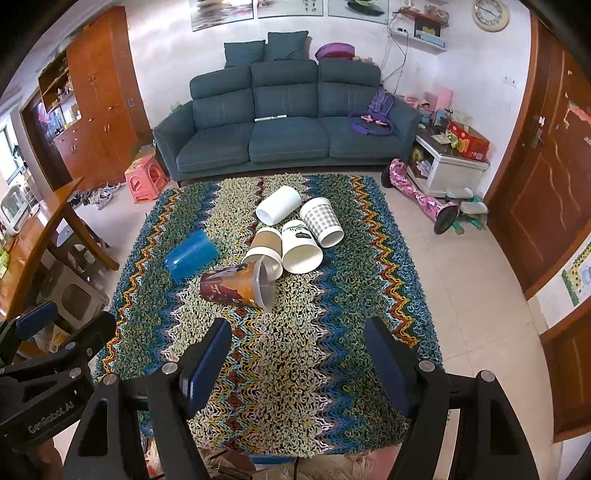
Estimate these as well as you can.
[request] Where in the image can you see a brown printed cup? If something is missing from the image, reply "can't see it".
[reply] 236,284
